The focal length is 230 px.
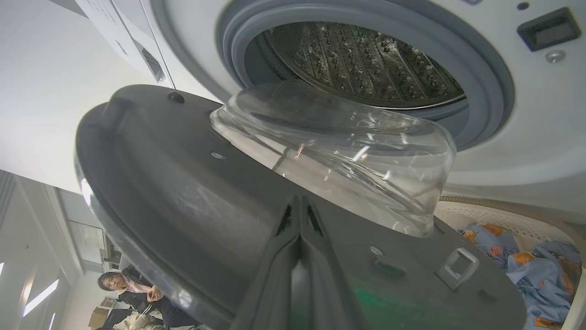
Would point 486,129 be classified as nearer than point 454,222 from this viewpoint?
Yes

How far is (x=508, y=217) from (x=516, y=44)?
15.53 inches

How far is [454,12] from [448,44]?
0.024m

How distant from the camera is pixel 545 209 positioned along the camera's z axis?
0.326m

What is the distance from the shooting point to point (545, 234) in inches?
13.90

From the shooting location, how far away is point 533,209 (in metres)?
0.338

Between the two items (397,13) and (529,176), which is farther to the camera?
(529,176)

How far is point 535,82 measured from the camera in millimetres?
144

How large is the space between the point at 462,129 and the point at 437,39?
170mm

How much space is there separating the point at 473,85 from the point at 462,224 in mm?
435

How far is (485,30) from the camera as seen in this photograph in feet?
0.398

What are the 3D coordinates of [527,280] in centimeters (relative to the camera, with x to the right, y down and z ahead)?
(34.6, 16.8, 31.6)

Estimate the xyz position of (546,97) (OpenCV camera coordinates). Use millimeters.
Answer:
(183, -50, 154)

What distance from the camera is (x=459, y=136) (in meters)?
0.270

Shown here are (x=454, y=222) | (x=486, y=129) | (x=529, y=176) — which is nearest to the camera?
(x=486, y=129)

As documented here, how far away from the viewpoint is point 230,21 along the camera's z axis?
194 millimetres

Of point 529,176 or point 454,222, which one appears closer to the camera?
point 529,176

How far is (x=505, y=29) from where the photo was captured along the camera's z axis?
0.377ft

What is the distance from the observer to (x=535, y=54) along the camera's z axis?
12.2cm

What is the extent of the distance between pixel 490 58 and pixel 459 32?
0.101 feet

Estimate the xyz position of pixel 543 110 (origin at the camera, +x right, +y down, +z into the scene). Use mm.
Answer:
(197, -44, 169)

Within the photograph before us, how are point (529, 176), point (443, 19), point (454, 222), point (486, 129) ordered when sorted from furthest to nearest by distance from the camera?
point (454, 222) → point (529, 176) → point (486, 129) → point (443, 19)

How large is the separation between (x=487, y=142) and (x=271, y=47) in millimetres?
328
